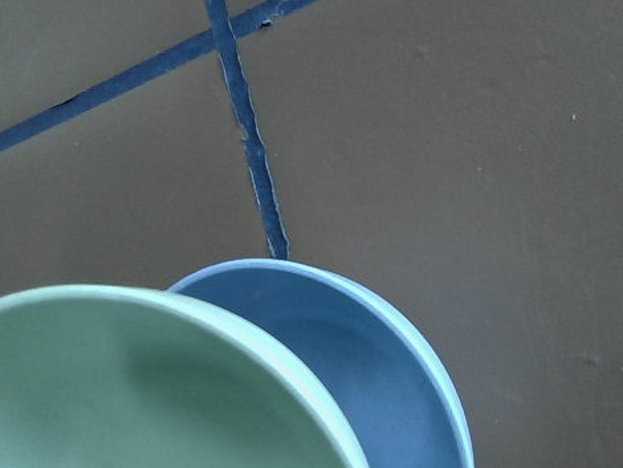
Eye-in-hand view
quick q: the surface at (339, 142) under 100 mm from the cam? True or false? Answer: false
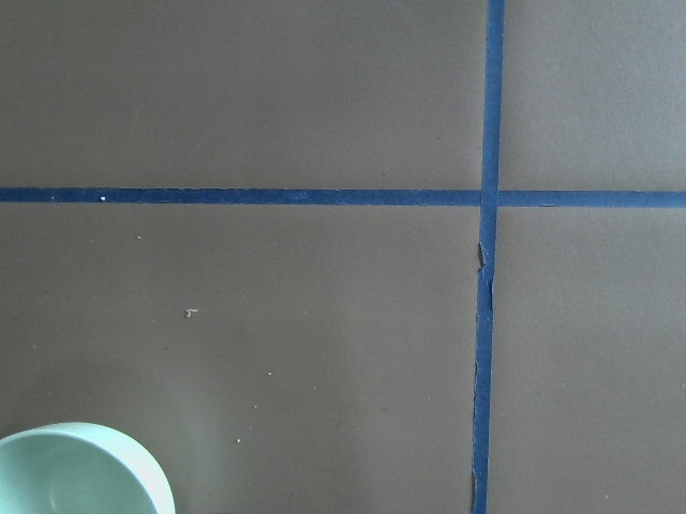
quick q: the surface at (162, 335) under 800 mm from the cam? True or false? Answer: true
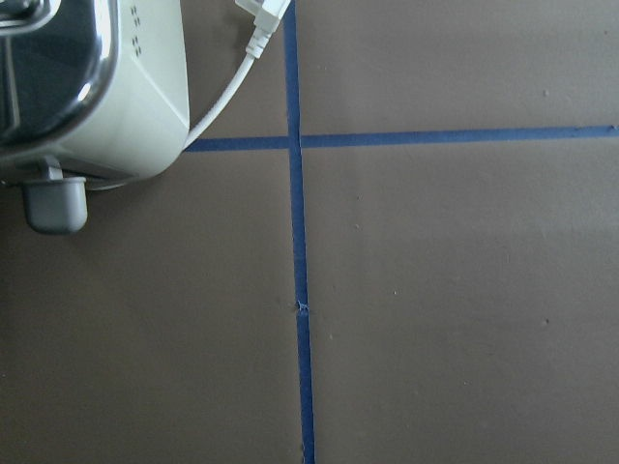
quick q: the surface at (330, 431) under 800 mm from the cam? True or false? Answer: true
